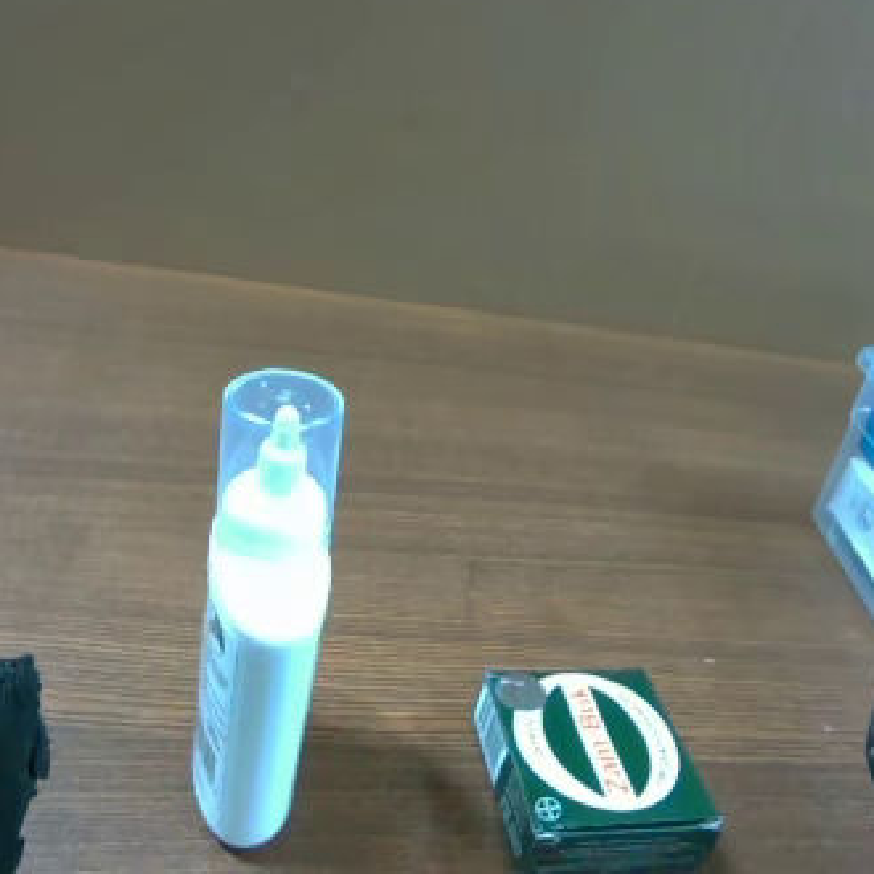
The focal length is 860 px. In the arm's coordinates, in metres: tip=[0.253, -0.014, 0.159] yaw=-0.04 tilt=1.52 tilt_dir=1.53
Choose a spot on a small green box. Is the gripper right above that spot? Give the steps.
Small green box: at (605, 803)
Where the gripper would land: below the image
Offset right in the image ≈ 0.074 m
Offset up in the image ≈ 0.102 m
Image right, in the arm's axes = (cos(yaw), sin(yaw)) = (cos(-0.04), sin(-0.04)) = (0.999, -0.040)
Image up, in the arm's axes = (-sin(yaw), cos(yaw)) = (0.040, 0.999)
Move = offset right * image right + offset up * image up = 0.074 * (0.999, -0.040) + 0.102 * (0.040, 0.999) = (0.078, 0.099) m
New position = tip + move = (0.253, -0.014) + (0.078, 0.099) = (0.331, 0.085) m
Length of the move = sqrt(0.078^2 + 0.099^2) = 0.126 m
Lined up (within 0.02 m)? 0.126 >= 0.02, so no
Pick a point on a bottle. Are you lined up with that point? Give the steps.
Bottle: at (282, 427)
Where the gripper would land: below the image
Offset right in the image ≈ -0.035 m
Offset up in the image ≈ 0.099 m
Image right, in the arm's axes = (cos(yaw), sin(yaw)) = (cos(-0.04), sin(-0.04)) = (0.999, -0.040)
Image up, in the arm's axes = (-sin(yaw), cos(yaw)) = (0.040, 0.999)
Move = offset right * image right + offset up * image up = -0.035 * (0.999, -0.040) + 0.099 * (0.040, 0.999) = (-0.031, 0.100) m
New position = tip + move = (0.253, -0.014) + (-0.031, 0.100) = (0.222, 0.086) m
Length of the move = sqrt((-0.031)^2 + 0.100^2) = 0.105 m
Lined up (within 0.02 m)? 0.105 >= 0.02, so no
